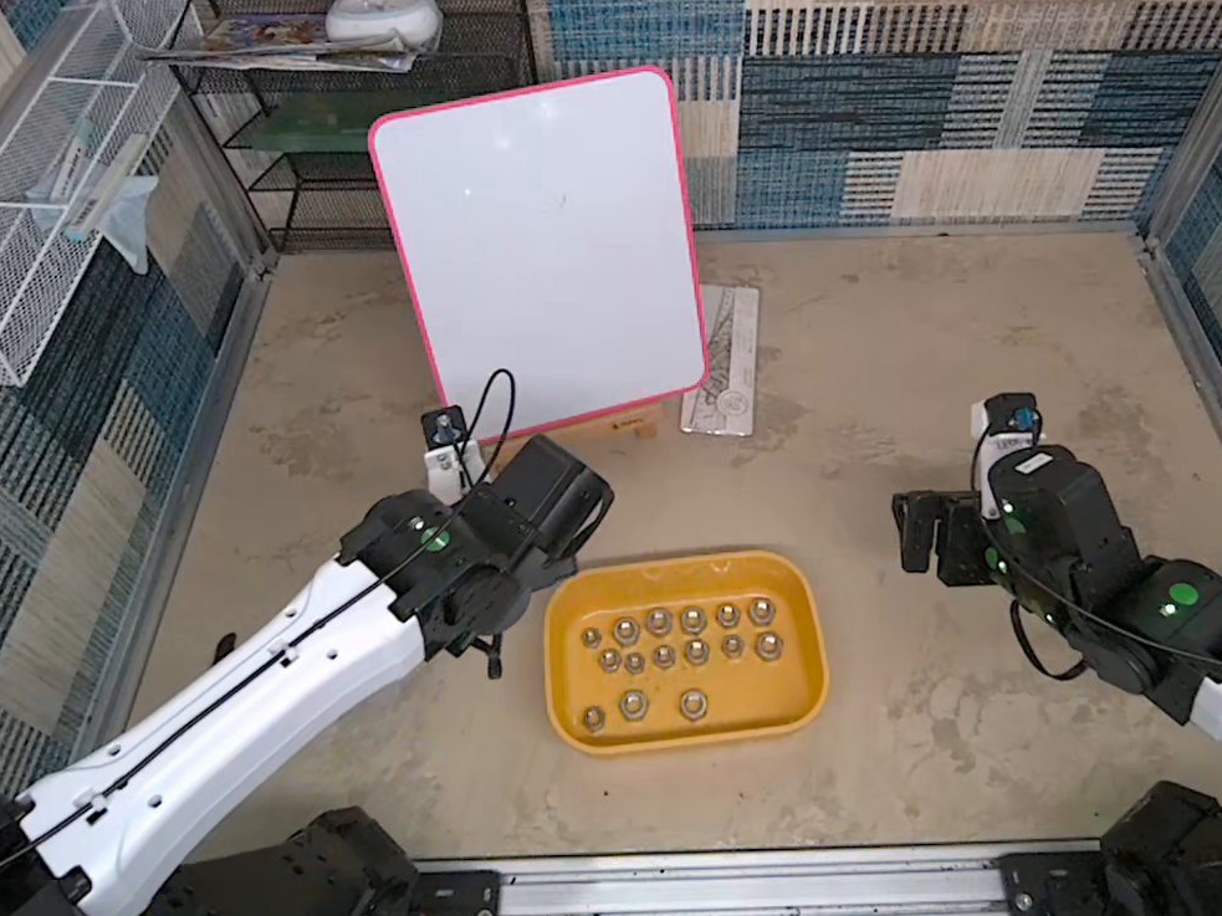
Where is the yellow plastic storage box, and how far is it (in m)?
(695, 649), 0.878 m
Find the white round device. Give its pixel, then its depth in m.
(399, 16), 0.901 m
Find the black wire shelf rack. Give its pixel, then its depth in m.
(292, 72), 0.816 m
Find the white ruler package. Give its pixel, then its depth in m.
(722, 403), 1.056 m
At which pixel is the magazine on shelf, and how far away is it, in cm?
(241, 44), 92.5 cm
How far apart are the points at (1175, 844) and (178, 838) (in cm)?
62.3
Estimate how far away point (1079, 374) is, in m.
1.090
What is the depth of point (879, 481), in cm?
100.2
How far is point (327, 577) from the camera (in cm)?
50.4
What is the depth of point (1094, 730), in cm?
84.4
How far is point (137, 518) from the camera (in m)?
0.994
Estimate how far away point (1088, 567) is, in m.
0.585
